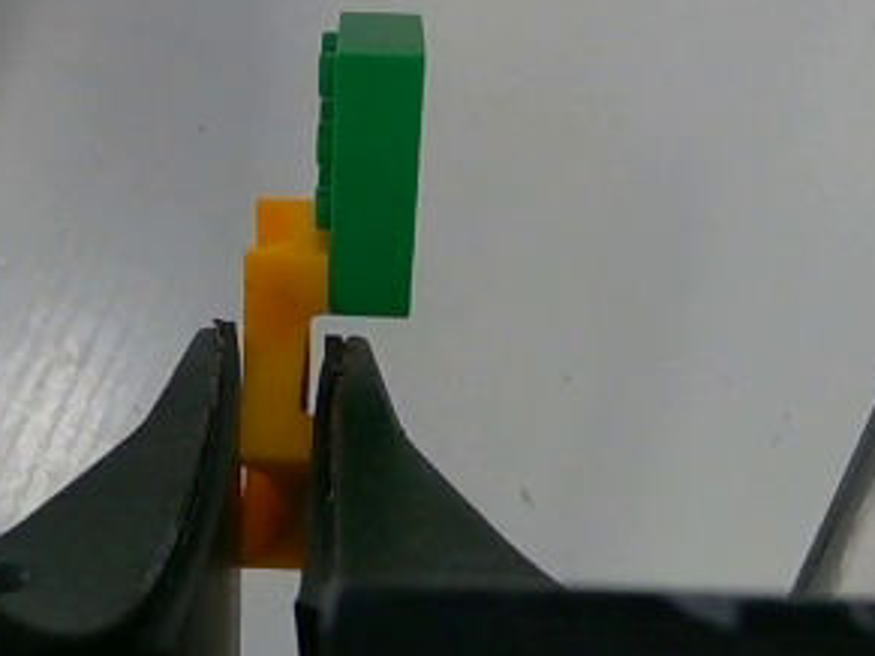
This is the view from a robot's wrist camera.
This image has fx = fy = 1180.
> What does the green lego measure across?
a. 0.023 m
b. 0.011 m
b. 0.011 m
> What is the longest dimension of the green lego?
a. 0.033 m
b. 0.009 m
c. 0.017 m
a. 0.033 m
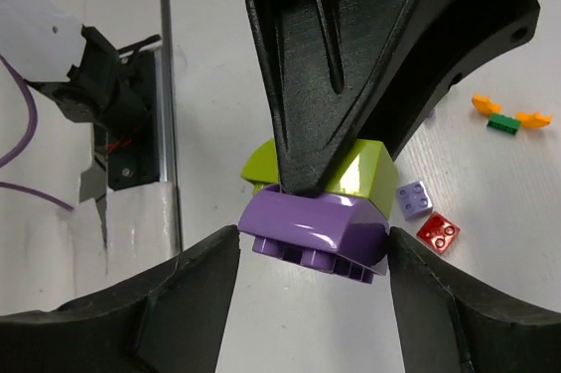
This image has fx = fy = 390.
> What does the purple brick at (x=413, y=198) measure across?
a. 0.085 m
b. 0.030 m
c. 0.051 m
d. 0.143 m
b. 0.030 m
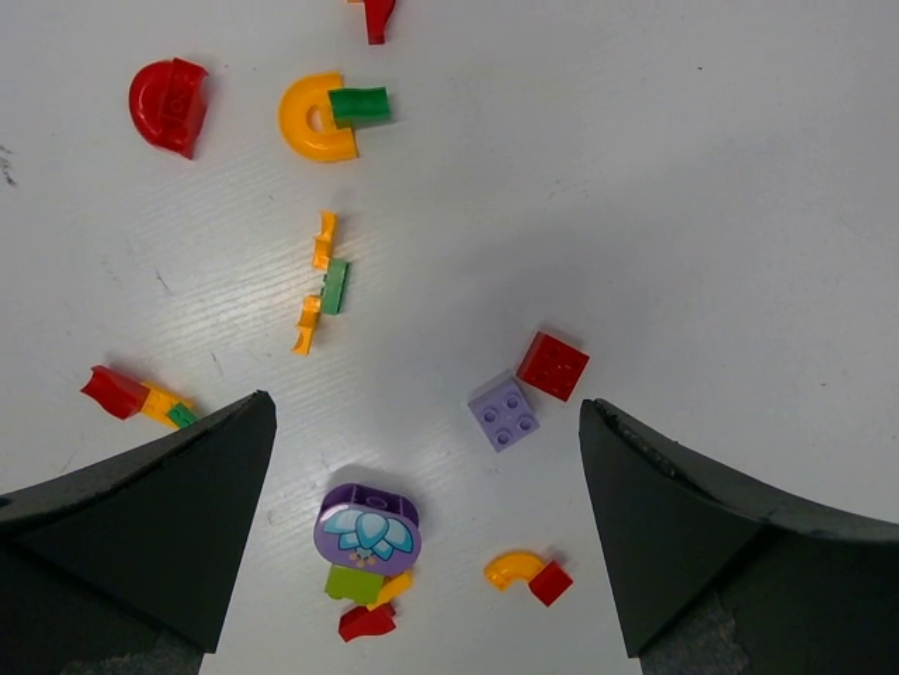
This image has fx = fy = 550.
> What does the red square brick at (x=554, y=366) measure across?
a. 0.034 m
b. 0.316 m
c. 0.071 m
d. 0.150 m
a. 0.034 m
